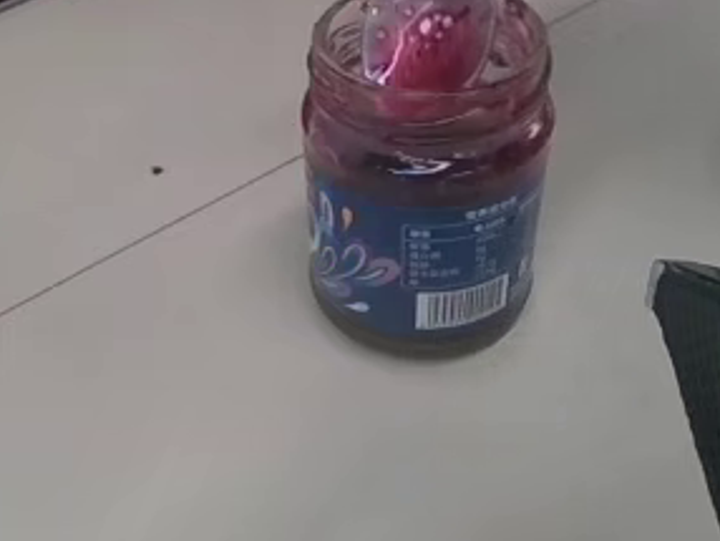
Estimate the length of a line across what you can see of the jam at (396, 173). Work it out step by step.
True span ≈ 5.2 cm
Opposite edges: (309, 175), (543, 171)
Apparent span = √((543 - 309)² + (175 - 171)²) = 234 px
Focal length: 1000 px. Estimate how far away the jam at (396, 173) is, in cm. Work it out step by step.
Distance from the camera = focal length × true span / apparent span = 1000 × 5.2 / 234 = 22.2 cm
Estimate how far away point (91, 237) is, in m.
0.298
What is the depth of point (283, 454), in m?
0.233
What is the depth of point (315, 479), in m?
0.226
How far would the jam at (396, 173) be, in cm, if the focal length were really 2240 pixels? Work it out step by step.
Distance from the camera = focal length × true span / apparent span = 2240 × 5.2 / 234 = 49.8 cm
